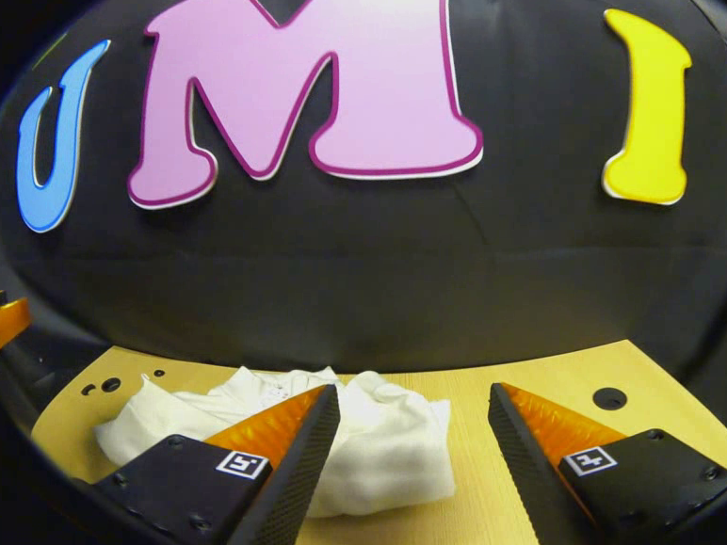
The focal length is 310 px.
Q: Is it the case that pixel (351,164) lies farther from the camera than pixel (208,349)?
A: No.
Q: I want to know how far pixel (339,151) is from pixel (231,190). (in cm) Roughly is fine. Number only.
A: 11
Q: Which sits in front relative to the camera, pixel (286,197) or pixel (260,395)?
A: pixel (286,197)
